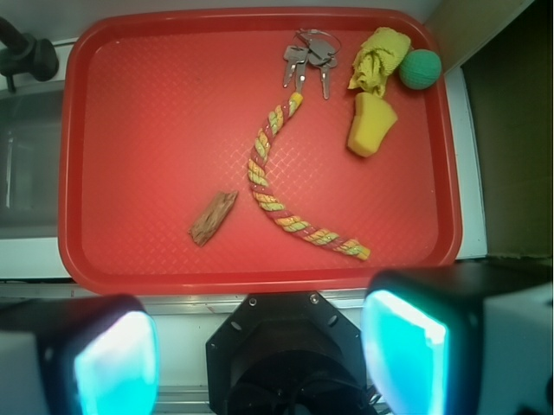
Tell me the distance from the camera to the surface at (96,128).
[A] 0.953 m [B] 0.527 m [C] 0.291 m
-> [C] 0.291 m
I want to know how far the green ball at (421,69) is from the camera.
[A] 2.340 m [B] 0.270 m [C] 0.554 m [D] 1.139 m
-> [B] 0.270 m
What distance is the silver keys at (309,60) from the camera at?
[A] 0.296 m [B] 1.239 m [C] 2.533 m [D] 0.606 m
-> [A] 0.296 m
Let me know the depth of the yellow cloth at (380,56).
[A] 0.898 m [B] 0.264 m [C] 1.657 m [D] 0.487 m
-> [B] 0.264 m
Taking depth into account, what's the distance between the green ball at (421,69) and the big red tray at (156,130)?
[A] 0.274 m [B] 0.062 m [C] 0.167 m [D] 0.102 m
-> [A] 0.274 m
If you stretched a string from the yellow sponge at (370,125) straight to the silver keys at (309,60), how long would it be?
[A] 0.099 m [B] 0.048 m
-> [A] 0.099 m
